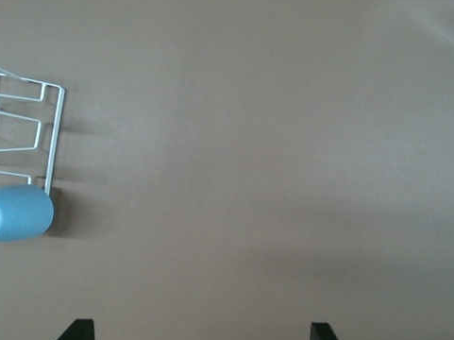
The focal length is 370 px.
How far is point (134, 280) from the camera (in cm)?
58.1
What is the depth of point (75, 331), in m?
0.136
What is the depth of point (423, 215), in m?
0.586
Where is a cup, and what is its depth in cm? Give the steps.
Location: (7, 214)
Edge pixels: (1, 187), (8, 241)
Span in pixels = sqrt((8 - 1)^2 + (241 - 187)^2) = 54 px
Physical span: about 6.6 cm
Depth = focal length * physical span / span in pixels = 370 * 6.6 / 54 = 45.2 cm
